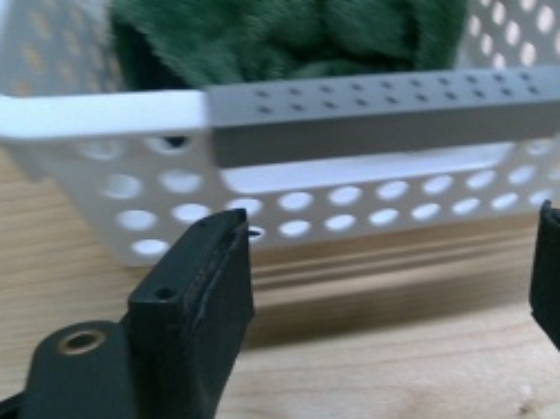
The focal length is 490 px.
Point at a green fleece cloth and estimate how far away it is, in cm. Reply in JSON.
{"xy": [252, 14], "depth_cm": 16.5}
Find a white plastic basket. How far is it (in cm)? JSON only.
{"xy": [281, 146], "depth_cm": 10.0}
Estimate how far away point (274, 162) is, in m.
0.10
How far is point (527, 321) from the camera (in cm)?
15.9
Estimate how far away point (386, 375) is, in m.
0.15
